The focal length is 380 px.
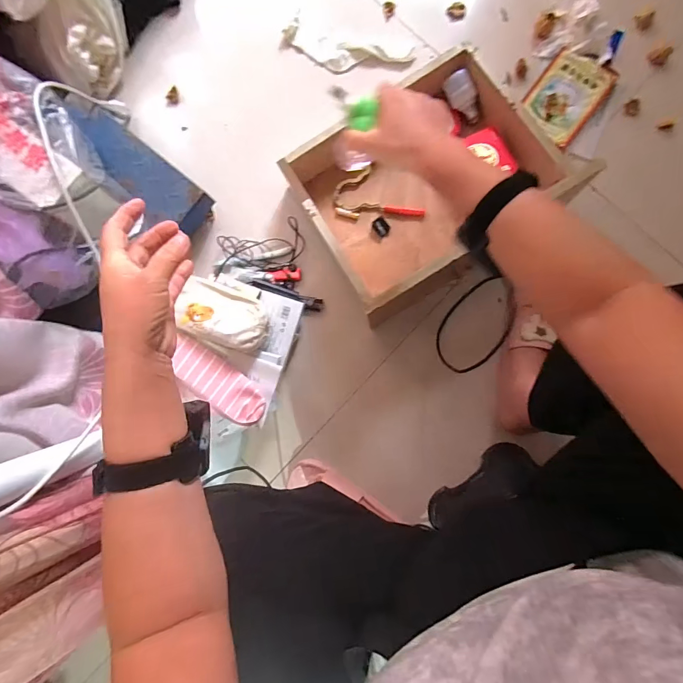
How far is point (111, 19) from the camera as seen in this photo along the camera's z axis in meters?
0.668

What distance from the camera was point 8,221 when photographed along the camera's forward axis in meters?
0.541

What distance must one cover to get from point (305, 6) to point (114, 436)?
0.806 metres

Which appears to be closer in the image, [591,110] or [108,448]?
[108,448]

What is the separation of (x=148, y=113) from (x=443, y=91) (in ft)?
1.774

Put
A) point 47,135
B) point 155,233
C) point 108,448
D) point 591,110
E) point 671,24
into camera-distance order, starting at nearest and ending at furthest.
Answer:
point 108,448
point 155,233
point 47,135
point 591,110
point 671,24

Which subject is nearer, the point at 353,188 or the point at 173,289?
the point at 173,289

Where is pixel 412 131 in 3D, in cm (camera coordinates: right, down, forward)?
(7.4, -21.9, 39.8)

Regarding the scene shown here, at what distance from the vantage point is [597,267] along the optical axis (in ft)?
1.027

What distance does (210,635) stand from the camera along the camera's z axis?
0.289 m

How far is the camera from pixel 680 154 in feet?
4.104

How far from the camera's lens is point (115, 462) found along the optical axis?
0.971 ft

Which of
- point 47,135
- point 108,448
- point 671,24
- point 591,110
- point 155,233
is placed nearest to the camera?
point 108,448

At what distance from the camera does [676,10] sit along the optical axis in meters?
1.202

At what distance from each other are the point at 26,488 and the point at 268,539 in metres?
0.258

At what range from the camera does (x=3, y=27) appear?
63.8cm

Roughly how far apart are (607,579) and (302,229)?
2.050 ft

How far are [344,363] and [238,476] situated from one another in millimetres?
284

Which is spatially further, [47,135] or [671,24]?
[671,24]

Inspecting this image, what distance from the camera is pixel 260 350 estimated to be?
0.638 m

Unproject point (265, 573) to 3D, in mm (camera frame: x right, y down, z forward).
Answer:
(-81, 245, 403)

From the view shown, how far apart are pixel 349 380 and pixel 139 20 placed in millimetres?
776

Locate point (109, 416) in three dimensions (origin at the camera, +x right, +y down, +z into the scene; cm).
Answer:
(-18.1, 5.8, 29.7)
